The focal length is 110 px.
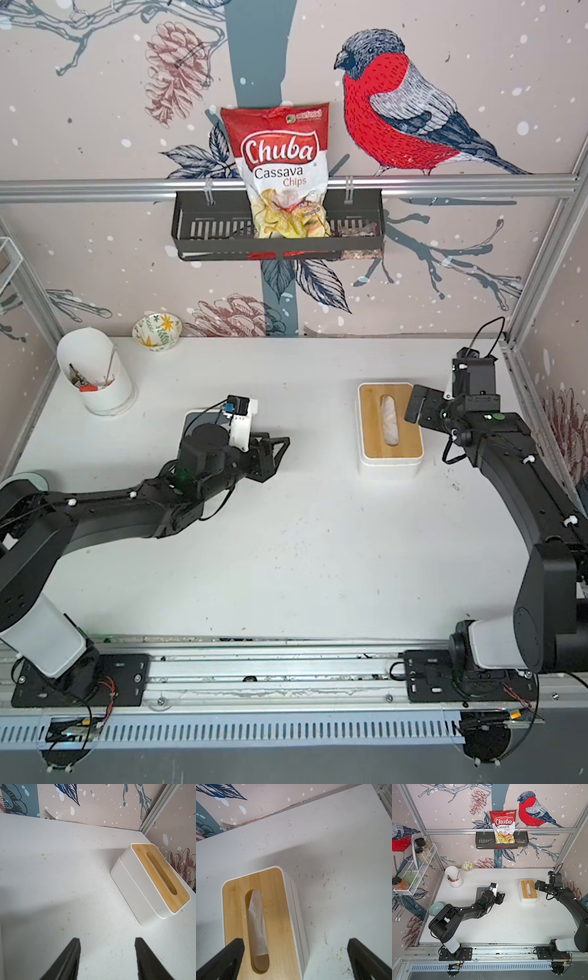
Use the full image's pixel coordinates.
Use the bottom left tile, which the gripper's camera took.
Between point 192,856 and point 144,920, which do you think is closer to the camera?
point 144,920

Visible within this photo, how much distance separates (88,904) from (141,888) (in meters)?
0.13

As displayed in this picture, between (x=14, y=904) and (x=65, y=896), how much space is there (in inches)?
3.31

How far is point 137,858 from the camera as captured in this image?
242 mm

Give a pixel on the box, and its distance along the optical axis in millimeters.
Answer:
(137, 885), 254 millimeters

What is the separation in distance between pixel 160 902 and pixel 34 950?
0.23 metres

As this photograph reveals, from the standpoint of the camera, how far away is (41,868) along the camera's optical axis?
26.6 cm

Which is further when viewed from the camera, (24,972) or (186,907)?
(186,907)

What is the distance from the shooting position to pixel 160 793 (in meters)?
0.58

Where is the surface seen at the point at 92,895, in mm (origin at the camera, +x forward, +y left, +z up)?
(271, 11, -31)

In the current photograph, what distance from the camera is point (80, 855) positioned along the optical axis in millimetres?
337

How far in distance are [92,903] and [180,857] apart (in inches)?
22.25

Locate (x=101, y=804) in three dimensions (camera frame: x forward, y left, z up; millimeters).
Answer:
(475, -15, 318)

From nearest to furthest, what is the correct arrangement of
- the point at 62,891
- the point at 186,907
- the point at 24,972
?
the point at 24,972 < the point at 62,891 < the point at 186,907

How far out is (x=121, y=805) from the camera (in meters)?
0.52

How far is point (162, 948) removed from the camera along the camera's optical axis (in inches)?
9.88

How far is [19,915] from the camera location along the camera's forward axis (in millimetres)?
201

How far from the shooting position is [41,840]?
318 mm
